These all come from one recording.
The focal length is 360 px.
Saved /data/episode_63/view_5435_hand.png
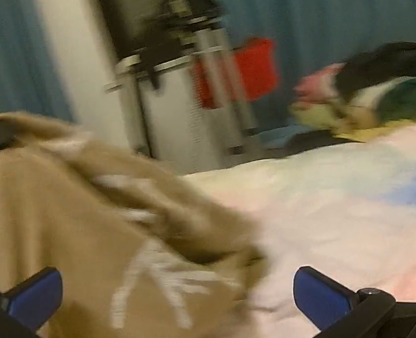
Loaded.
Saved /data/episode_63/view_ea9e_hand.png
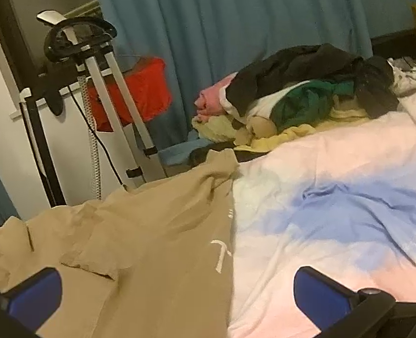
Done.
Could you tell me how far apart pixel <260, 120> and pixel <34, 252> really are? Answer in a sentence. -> The segment joining pixel <260, 120> and pixel <34, 252> has a length of 0.85 metres.
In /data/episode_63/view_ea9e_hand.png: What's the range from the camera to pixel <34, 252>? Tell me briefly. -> The camera is separated from pixel <34, 252> by 0.53 metres.
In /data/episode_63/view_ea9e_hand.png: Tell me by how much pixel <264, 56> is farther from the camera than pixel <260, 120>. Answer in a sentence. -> How much farther pixel <264, 56> is than pixel <260, 120> from the camera: 0.35 metres.
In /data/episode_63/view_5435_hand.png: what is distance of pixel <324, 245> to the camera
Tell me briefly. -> Judging by eye, pixel <324, 245> is 0.37 metres from the camera.
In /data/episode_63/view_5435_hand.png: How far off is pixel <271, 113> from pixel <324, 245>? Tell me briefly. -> The estimated distance from pixel <271, 113> to pixel <324, 245> is 1.22 metres.
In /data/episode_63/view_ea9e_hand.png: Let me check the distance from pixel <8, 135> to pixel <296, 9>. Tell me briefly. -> Between pixel <8, 135> and pixel <296, 9>, the distance is 1.54 metres.
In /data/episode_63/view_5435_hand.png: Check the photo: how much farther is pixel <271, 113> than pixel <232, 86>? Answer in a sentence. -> Pixel <271, 113> is farther from the camera than pixel <232, 86> by 0.26 metres.
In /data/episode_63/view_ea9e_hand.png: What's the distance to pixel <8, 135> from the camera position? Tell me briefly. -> From the lens, pixel <8, 135> is about 1.69 metres away.
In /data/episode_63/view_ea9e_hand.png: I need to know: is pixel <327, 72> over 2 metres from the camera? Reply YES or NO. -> NO
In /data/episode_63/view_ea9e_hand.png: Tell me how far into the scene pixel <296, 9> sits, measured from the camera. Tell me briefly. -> The distance between the lens and pixel <296, 9> is 1.47 metres.
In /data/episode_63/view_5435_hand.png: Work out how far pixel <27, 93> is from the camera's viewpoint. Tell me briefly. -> Pixel <27, 93> lies at roughly 1.76 metres from the camera.
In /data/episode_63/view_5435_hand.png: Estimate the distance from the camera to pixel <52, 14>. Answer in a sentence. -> The distance from the camera to pixel <52, 14> comes out to 1.70 metres.
